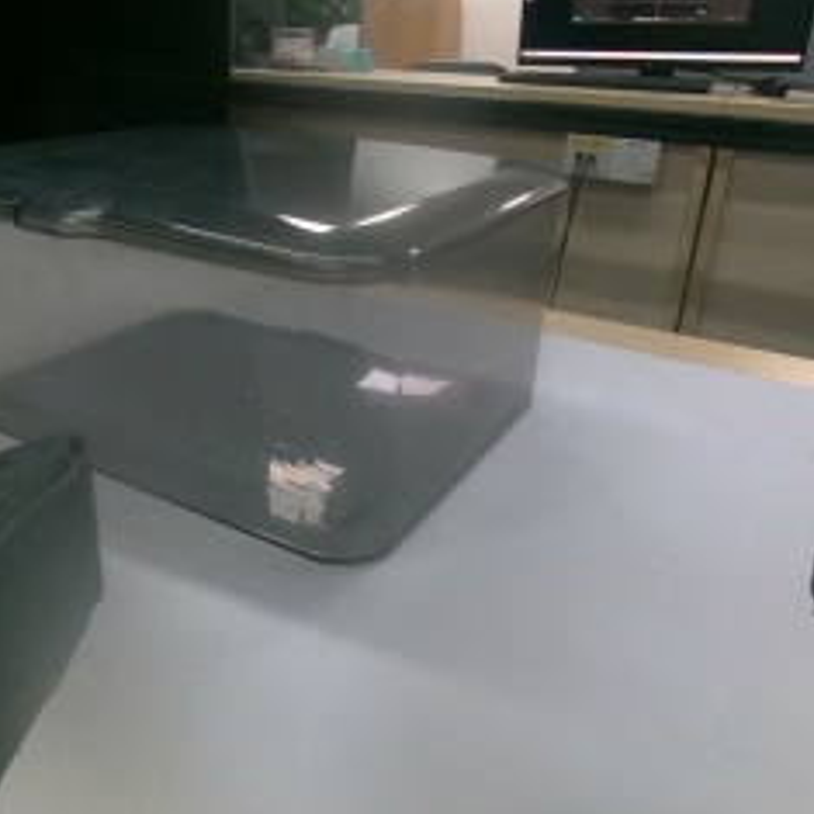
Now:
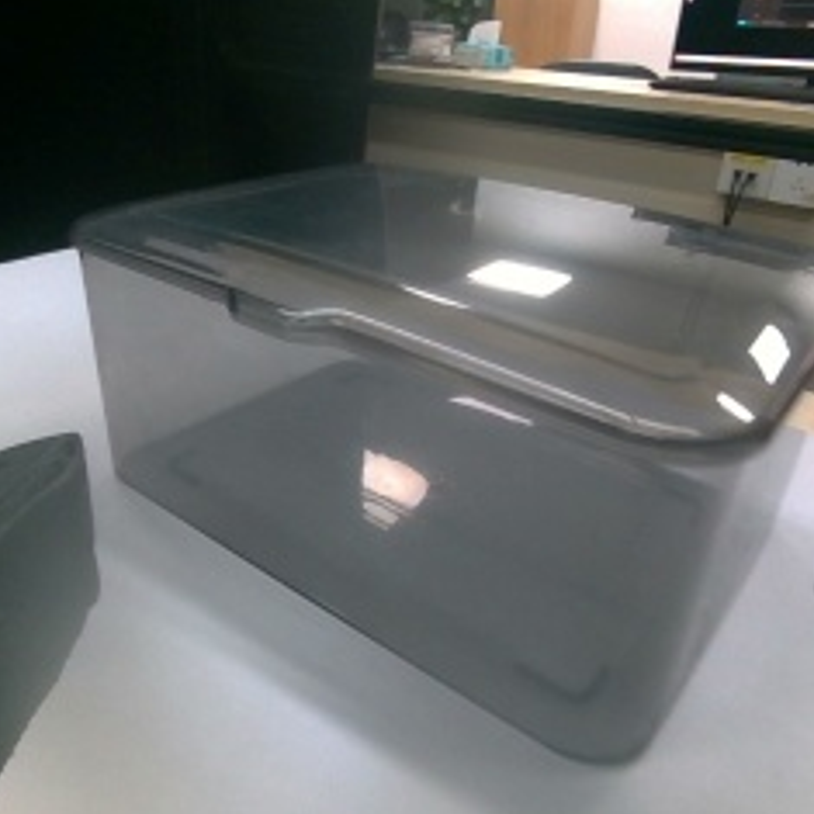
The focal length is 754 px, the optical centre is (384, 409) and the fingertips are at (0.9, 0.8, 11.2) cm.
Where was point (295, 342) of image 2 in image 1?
[70, 238]
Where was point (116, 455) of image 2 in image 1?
out of view
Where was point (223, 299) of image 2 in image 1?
[9, 216]
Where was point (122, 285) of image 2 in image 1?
out of view
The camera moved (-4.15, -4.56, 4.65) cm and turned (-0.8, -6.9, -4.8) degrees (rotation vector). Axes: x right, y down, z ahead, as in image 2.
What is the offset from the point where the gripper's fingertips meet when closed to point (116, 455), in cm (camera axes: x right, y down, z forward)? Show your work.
In image 1: out of view, so can't triangulate
Depth ≈ 29.7 cm
Right of the camera = (x − centre x) × depth ÷ focal length = (116 − 384) × 29.7 ÷ 754 = -10.6 cm
Down from the camera = (y − centre y) × depth ÷ focal length = (455 − 409) × 29.7 ÷ 754 = 1.8 cm
From the fingertips = (right, down, depth) − fingertips = (-10.6, 1.8, 29.7) − (0.9, 0.8, 11.2) = (-11.5, 1.0, 18.5) cm
Between the fingers? no
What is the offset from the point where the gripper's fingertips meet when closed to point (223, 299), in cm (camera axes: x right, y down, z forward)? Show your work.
In image 1: (9, 216)
Lens distortion: small
Without the rotation = (9, 216) rotated by (0.8, 6.9, 4.8) degrees = (132, 189)
Disparity in y = 189 − 299 = -110 px
Pixels from centre = 189 − 409 = -220 px
Depth = (focal length × move down − pixels from centre × move ahead) ÷ disparity = (754 × (-4.56) − (-220) × 4.65) ÷ (-110) = (-3438.24 − (-1023)) ÷ (-110) = -2415.24 ÷ (-110) = 22.0 cm
Right of the camera = (x − centre x) × depth ÷ focal length = (223 − 384) × 22.0 ÷ 754 = -4.7 cm
Down from the camera = (y − centre y) × depth ÷ focal length = (299 − 409) × 22.0 ÷ 754 = -3.2 cm
From the fingertips = (right, down, depth) − fingertips = (-4.7, -3.2, 22.0) − (0.9, 0.8, 11.2) = (-5.6, -4.0, 10.8) cm
Between the fingers? no
